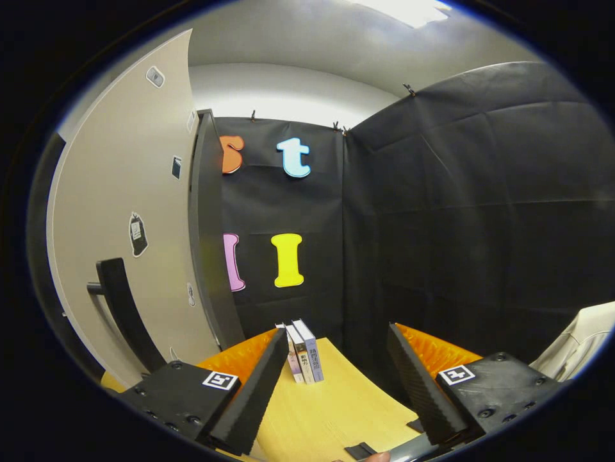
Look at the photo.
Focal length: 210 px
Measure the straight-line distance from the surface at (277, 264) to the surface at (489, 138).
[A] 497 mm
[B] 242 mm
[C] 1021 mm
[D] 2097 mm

C

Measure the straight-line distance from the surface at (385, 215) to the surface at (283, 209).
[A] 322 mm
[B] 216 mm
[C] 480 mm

C

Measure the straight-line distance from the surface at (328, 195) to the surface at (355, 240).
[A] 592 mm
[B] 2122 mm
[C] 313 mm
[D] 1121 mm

C

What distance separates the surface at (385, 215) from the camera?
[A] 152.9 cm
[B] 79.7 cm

B

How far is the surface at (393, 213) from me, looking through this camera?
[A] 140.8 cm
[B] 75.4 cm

B

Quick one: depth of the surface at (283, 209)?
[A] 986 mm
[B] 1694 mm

A

